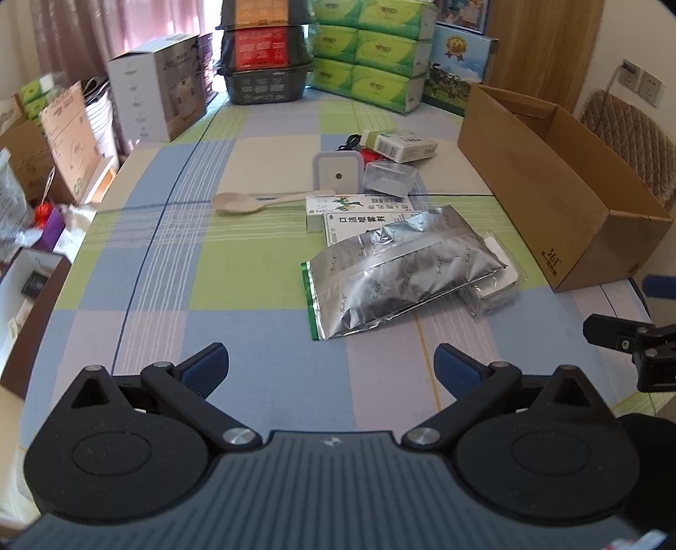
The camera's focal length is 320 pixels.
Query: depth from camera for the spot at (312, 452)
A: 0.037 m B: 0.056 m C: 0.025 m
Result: B: 0.056 m
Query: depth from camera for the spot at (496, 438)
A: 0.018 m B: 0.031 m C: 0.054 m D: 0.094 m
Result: C: 0.054 m
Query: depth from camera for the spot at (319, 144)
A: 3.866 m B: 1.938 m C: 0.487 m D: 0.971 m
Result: C: 0.487 m
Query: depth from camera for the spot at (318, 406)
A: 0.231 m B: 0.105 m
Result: A: 0.231 m
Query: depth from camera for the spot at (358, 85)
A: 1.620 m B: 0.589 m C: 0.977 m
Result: B: 0.589 m
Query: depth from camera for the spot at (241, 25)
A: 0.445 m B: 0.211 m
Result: A: 0.445 m
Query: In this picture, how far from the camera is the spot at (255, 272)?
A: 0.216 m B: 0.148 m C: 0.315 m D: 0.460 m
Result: C: 0.315 m
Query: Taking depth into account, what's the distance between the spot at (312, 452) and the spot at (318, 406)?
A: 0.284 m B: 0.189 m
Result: B: 0.189 m
